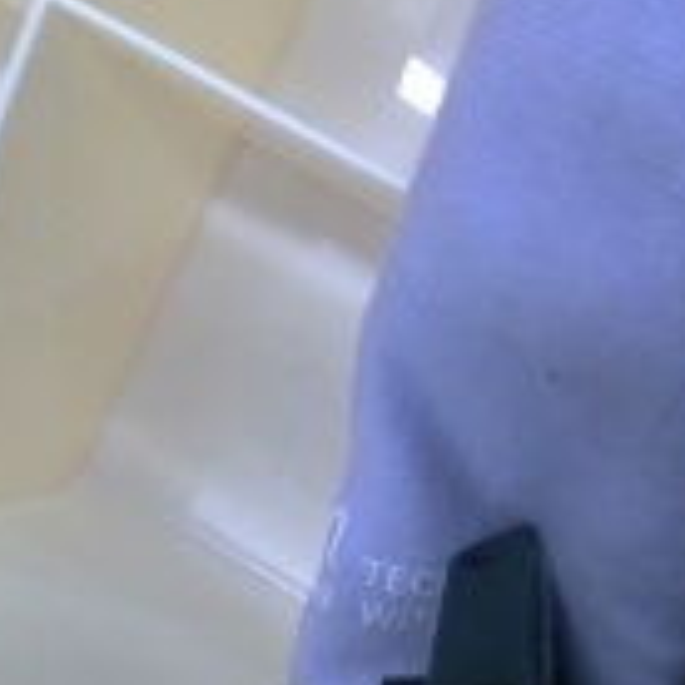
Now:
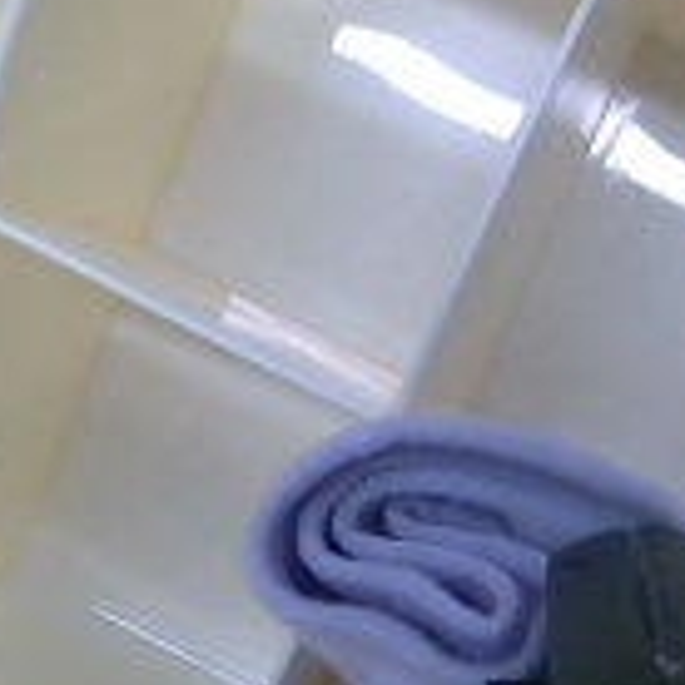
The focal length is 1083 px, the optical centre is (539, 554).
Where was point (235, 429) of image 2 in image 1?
[333, 320]
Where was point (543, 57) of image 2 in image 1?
out of view
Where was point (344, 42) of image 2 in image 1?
out of view
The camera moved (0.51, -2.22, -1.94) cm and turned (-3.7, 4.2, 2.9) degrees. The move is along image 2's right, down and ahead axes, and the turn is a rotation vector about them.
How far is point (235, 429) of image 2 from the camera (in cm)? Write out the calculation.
In image 1: (333, 320)
Lens distortion: small
Without the rotation = (333, 320) rotated by (3.7, -4.2, -2.9) degrees = (231, 254)
Disparity in y = 254 − 429 = -175 px
Pixels from centre = 254 − 554 = -300 px
Depth = (focal length × move down − pixels from centre × move ahead) / disparity = (1083 × (-2.22) − (-300) × (-1.94)) / (-175) = (-2404.26 − 582) / (-175) = -2986.26 / (-175) = 17.1 cm
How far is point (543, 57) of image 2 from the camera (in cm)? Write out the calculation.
In image 1: out of view, so can't triangulate
Depth by eye ≈ 15.6 cm
